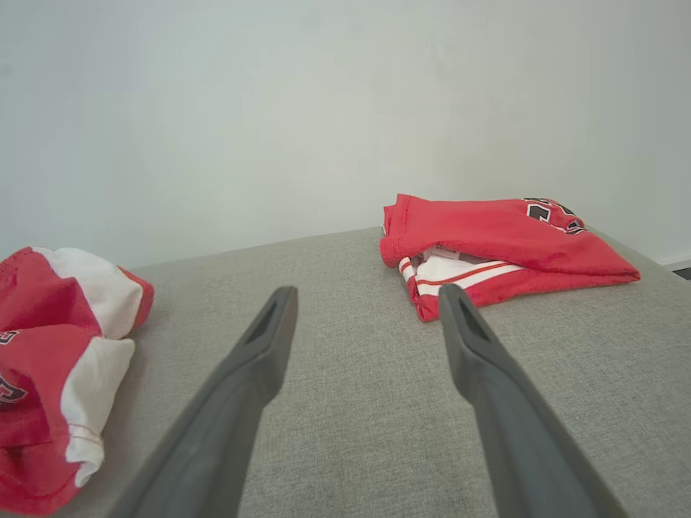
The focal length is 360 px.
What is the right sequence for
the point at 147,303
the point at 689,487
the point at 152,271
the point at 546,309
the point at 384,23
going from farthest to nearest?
1. the point at 384,23
2. the point at 152,271
3. the point at 147,303
4. the point at 546,309
5. the point at 689,487

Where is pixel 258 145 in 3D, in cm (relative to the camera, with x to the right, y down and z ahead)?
(-12.9, -16.8, 54.8)

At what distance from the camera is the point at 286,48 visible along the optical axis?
0.502m

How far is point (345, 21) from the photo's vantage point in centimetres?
49.3

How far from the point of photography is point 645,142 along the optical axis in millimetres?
582

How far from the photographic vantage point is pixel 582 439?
165 mm

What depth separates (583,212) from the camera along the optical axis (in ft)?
2.060

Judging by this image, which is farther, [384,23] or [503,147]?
[503,147]

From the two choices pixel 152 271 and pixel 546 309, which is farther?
pixel 152 271

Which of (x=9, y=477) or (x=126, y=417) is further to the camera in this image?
(x=126, y=417)

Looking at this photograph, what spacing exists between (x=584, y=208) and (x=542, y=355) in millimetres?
544

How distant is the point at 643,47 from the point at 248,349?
75.4cm

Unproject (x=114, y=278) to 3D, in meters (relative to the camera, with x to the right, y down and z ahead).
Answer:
(-0.172, 0.015, 0.274)

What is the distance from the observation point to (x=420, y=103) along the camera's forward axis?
21.21 inches

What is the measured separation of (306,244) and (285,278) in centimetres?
8.9

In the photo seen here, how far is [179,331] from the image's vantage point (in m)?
0.290

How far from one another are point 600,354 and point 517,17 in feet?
1.676

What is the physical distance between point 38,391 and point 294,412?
0.131 m

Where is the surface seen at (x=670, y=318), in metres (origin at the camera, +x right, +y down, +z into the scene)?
(0.240, 0.043, 0.229)

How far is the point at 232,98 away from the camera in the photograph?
0.521 meters

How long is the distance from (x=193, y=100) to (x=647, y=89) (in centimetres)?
71.8

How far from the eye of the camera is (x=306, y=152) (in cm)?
55.7

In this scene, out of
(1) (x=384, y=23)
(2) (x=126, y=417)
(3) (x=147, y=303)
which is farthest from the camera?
(1) (x=384, y=23)
